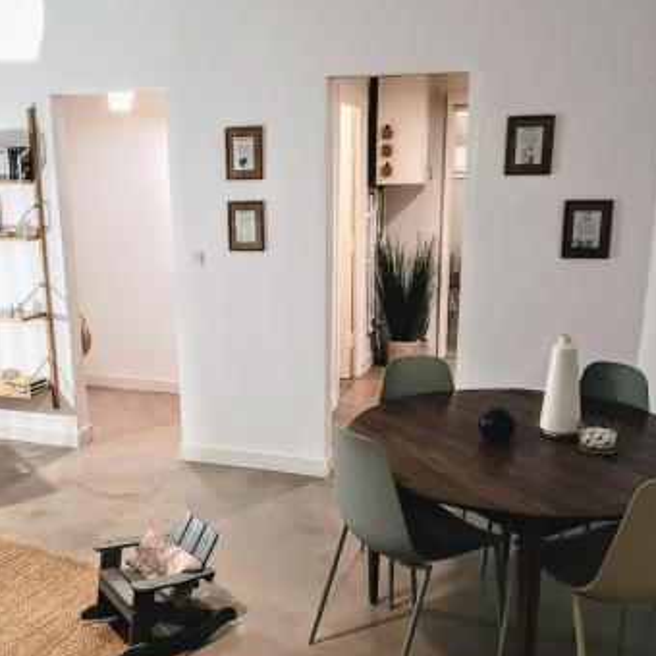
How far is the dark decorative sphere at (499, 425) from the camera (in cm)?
256.2
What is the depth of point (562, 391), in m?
2.545
